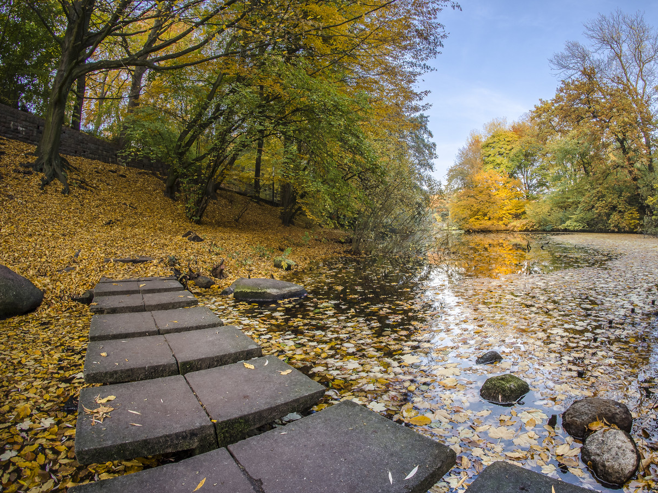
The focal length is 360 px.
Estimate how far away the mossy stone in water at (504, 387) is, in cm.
262.7
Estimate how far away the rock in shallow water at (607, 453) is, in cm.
184.9
